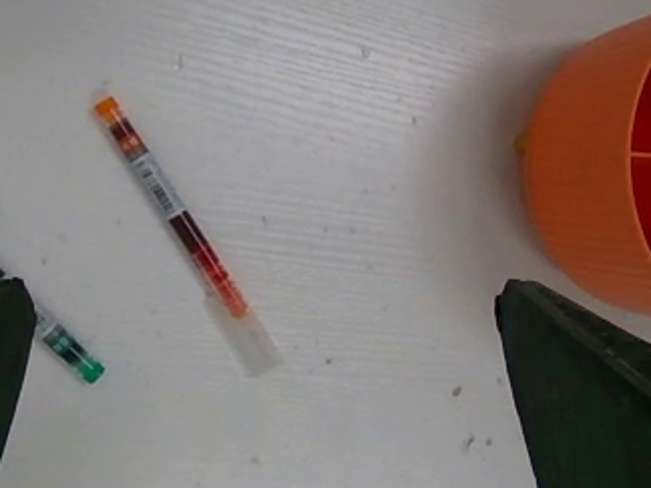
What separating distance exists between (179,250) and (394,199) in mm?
106

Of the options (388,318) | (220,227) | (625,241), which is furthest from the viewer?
(388,318)

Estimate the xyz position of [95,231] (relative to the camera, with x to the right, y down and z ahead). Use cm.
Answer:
(-9.9, -0.5, 33.4)

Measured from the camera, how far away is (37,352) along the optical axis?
0.329 m

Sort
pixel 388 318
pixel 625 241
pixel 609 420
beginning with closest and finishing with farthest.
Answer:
pixel 609 420
pixel 625 241
pixel 388 318

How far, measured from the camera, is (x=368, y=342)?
38.0cm

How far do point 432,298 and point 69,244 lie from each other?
17.4 centimetres

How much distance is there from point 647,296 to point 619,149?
0.066 metres

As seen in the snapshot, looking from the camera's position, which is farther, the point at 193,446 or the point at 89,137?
the point at 193,446

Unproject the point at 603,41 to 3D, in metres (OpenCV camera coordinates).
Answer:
(0.127, -0.093, 0.358)

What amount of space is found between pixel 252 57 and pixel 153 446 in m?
0.179

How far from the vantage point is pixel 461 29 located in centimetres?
38.7

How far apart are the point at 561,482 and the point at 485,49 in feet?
1.001

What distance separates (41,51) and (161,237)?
9.4cm

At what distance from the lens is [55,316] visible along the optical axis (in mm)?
330

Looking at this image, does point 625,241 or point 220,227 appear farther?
point 220,227

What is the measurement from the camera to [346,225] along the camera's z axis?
37.2 cm

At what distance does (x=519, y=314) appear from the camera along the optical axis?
0.468ft

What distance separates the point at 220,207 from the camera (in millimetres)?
351

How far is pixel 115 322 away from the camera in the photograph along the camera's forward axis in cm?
33.9

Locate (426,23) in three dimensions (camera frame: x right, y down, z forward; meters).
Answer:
(0.049, -0.108, 0.381)

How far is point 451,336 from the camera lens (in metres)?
0.394

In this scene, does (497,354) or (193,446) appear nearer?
(193,446)
